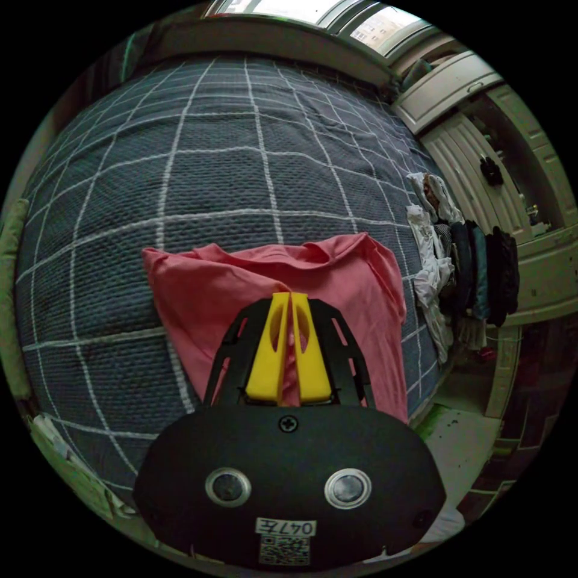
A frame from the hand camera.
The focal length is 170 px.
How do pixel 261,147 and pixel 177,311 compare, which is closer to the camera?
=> pixel 177,311
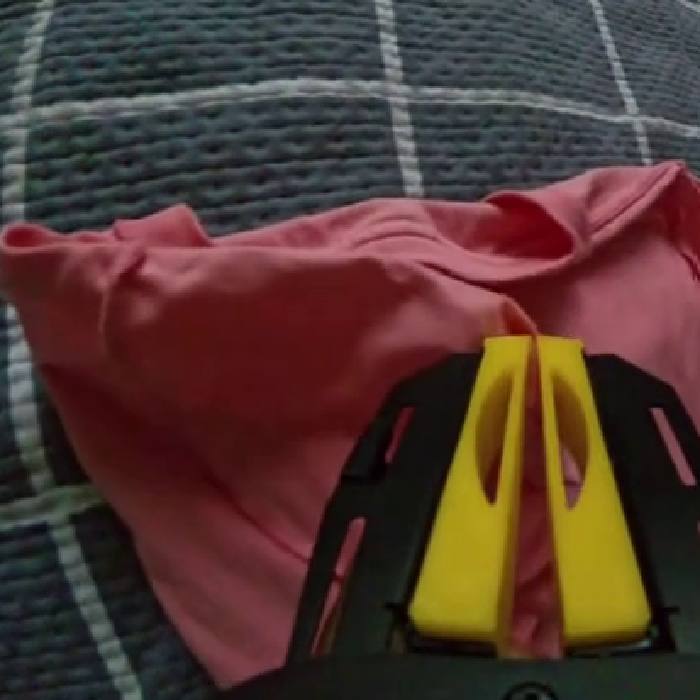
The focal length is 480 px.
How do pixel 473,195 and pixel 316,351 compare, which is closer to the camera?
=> pixel 316,351
